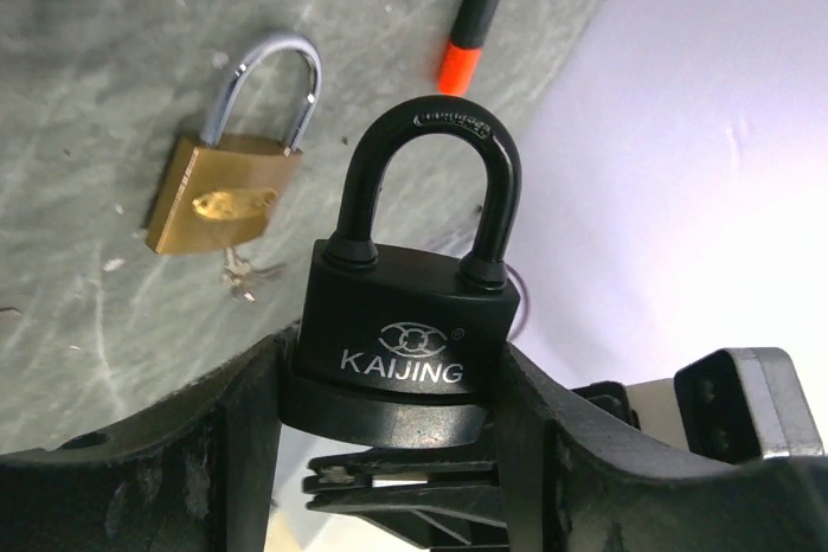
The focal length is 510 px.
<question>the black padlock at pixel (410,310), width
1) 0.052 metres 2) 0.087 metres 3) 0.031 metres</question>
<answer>1)</answer>
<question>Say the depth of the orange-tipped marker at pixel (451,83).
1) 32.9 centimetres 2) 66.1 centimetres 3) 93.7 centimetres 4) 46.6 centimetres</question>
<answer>1)</answer>
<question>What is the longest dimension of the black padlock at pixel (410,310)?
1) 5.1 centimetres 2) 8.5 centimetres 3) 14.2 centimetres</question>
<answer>2)</answer>
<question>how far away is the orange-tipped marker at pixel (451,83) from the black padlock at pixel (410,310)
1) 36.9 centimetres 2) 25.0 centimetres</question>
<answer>2)</answer>
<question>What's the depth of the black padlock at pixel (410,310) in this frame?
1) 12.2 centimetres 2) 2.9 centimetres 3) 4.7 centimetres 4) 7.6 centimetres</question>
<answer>1)</answer>
